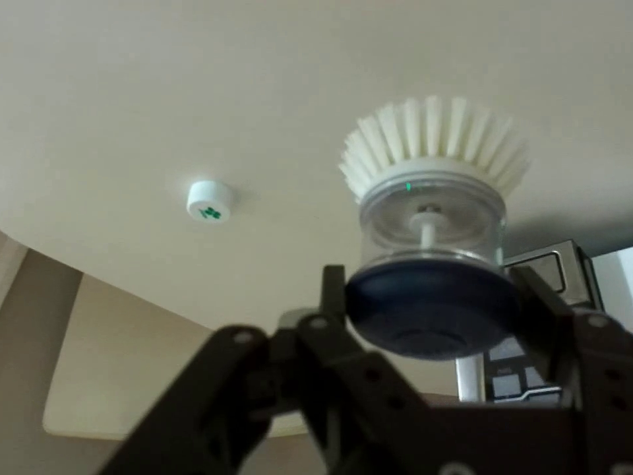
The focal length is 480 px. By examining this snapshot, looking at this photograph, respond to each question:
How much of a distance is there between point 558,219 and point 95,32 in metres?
0.301

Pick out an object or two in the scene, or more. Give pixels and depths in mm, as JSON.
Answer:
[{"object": "white-bristled brush", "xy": [432, 211], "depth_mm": 160}, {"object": "small white cylinder", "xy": [208, 196], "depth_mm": 322}]

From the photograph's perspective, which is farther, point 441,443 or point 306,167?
point 306,167

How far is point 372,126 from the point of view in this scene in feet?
0.595

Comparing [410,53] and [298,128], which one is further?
[298,128]

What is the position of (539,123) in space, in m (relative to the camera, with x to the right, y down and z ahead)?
(0.122, -0.062, 0.259)

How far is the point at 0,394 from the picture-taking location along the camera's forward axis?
33.32 inches

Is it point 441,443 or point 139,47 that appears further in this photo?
point 139,47

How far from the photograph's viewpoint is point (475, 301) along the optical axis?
0.139 meters

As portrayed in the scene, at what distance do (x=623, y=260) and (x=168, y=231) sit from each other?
1.065 ft

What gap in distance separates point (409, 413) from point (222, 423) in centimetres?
3.6

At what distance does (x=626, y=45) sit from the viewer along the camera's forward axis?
0.709 ft

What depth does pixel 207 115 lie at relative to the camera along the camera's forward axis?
0.901 feet

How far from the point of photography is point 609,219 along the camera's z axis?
0.325 meters

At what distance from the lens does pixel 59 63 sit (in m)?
0.252

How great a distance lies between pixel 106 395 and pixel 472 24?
800 millimetres

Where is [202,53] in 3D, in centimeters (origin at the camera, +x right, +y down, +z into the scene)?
(-5.6, -9.0, 24.0)

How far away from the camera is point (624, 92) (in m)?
0.238
